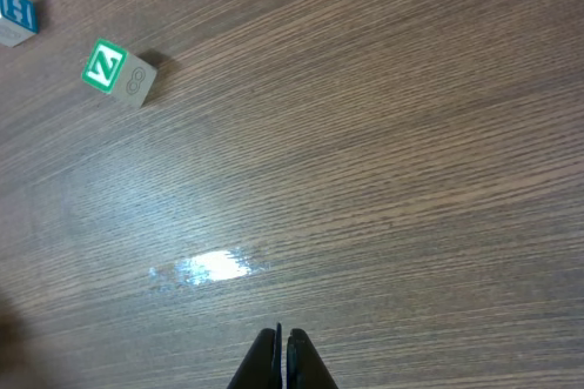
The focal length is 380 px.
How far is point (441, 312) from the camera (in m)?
0.20
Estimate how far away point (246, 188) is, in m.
0.24
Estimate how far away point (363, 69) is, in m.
0.22
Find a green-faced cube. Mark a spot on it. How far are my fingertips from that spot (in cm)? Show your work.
Where the fingertips would meet: pixel (282, 346), depth ≈ 9.5 cm
Green-faced cube: pixel (118, 73), depth ≈ 24.7 cm
Forward = object depth − fingertip depth = 24.7 − 9.5 = 15.2 cm
Right of the fingertips ≈ -10.7 cm
Down from the fingertips ≈ -12.2 cm
Straight-line distance = √(forward² + right² + down²) = √(15.2² + (-10.7)² + (-12.2)²) = 22.2 cm
